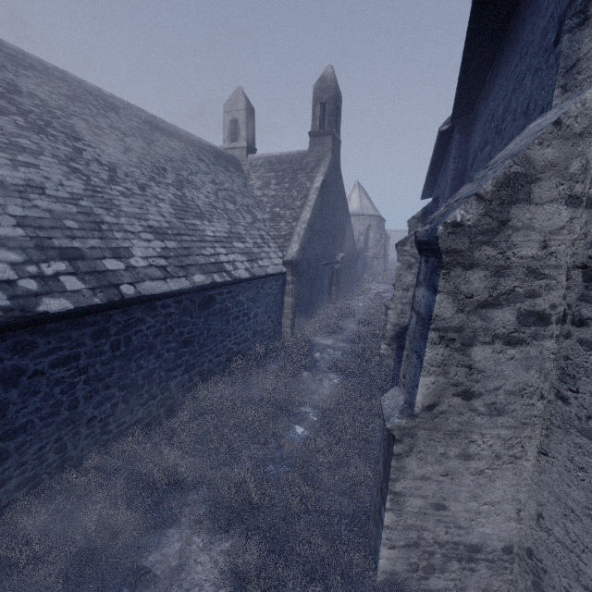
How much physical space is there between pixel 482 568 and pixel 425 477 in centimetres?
122

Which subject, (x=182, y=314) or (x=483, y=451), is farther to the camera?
(x=182, y=314)

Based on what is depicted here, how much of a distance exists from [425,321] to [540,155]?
5.26ft

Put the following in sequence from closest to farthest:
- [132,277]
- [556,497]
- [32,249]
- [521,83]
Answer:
[556,497] < [521,83] < [32,249] < [132,277]

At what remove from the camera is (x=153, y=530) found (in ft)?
12.3

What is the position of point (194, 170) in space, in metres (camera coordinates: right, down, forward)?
(-3.94, -4.88, 11.52)

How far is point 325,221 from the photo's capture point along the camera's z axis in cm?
1518

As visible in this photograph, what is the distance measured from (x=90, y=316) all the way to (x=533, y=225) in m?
5.73

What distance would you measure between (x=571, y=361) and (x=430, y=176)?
13035mm

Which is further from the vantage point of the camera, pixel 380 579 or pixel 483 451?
pixel 380 579

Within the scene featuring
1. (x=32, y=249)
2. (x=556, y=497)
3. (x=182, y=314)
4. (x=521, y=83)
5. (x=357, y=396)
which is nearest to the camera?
(x=556, y=497)

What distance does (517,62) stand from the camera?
13.1 feet

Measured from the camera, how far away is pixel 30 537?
3.51m

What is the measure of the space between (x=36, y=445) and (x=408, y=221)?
13107 millimetres

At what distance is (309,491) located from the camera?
4246 mm

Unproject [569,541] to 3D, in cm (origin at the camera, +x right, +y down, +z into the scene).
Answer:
(245, 221, 266)

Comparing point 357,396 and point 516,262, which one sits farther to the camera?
point 357,396

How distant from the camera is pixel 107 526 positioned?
377 cm

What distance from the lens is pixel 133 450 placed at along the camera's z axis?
4.96 m

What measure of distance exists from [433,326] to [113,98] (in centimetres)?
1387

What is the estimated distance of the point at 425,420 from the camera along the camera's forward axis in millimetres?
2840

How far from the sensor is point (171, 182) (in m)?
9.33

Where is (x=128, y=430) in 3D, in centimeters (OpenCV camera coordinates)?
(-311, 249, 548)
